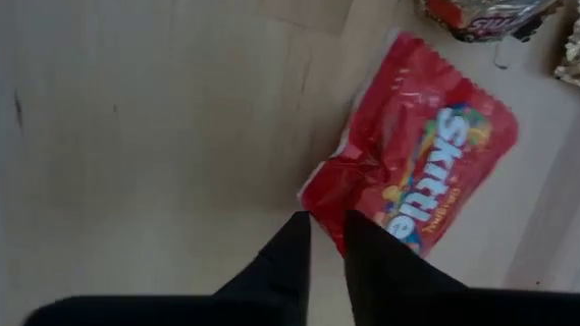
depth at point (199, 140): 10 centimetres
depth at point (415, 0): 11 centimetres
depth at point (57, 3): 8 centimetres
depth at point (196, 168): 11 centimetres
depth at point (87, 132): 9 centimetres
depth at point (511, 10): 10 centimetres
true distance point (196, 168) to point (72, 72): 4 centimetres
